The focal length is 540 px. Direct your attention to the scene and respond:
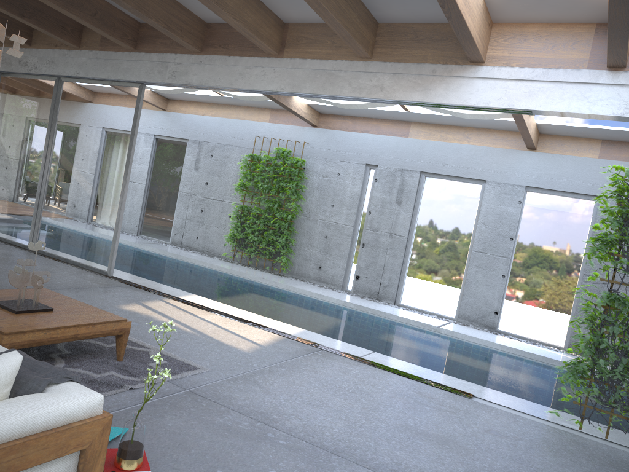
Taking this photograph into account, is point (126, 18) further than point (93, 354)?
Yes

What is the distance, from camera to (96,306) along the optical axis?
5917 mm

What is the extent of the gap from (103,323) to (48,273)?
61 centimetres

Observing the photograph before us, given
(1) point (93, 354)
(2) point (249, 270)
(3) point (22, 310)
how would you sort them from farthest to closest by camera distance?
(2) point (249, 270), (1) point (93, 354), (3) point (22, 310)

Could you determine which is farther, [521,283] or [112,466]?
[521,283]

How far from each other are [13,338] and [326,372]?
2.67m

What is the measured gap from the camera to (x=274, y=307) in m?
8.03

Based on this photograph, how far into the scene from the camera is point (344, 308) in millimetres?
9047

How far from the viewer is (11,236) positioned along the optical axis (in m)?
8.81

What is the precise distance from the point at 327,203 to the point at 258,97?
7.89ft

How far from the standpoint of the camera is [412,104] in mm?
5648

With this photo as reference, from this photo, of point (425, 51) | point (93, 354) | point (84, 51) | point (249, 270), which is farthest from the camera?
point (249, 270)

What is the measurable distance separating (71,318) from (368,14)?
394 centimetres

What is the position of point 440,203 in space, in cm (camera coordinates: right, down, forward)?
(224, -59, 973)

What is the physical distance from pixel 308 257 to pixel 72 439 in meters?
8.68

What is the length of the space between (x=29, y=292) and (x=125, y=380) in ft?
4.27

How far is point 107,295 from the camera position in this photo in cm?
649

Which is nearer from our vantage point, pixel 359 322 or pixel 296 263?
pixel 359 322

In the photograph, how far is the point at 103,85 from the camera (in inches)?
312

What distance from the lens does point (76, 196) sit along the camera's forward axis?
8100mm

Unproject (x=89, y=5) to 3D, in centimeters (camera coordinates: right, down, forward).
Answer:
(-276, -283, 669)

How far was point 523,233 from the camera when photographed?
904 cm

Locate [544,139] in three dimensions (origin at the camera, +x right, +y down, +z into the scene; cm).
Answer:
(379, -158, 896)
